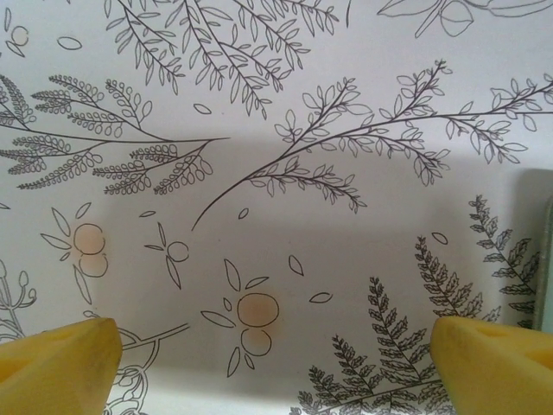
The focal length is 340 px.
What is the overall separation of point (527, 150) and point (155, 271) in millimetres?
115

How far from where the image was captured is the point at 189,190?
10.3cm

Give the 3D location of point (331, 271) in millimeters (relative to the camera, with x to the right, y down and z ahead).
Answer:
(15, 19, 101)

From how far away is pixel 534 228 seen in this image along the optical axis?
95 millimetres

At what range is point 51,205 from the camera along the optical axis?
0.351ft

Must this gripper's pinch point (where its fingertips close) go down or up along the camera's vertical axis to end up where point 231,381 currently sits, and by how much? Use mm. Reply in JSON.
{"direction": "down", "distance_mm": 20}

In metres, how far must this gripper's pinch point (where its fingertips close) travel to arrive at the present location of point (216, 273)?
0.027

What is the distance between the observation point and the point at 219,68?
10.1 centimetres

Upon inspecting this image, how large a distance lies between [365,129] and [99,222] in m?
0.087

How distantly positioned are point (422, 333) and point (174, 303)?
0.076 metres

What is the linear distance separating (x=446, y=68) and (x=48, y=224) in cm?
13.1

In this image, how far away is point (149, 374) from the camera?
107mm

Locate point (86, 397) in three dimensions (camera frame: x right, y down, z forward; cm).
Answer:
(-4.4, 4.3, 7.6)

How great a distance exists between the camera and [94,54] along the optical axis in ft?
0.340

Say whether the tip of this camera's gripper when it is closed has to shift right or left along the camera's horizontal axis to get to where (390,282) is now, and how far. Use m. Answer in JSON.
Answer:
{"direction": "right", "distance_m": 0.031}

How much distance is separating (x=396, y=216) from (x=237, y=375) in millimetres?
69

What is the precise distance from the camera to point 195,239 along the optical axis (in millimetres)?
104

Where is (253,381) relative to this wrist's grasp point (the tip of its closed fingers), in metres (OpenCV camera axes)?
(-0.010, 0.020, 0.010)

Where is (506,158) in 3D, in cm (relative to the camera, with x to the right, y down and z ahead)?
(6.5, -1.4, 9.5)

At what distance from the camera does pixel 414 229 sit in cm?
9.8

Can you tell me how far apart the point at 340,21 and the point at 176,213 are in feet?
0.246

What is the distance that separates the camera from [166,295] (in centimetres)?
10.5
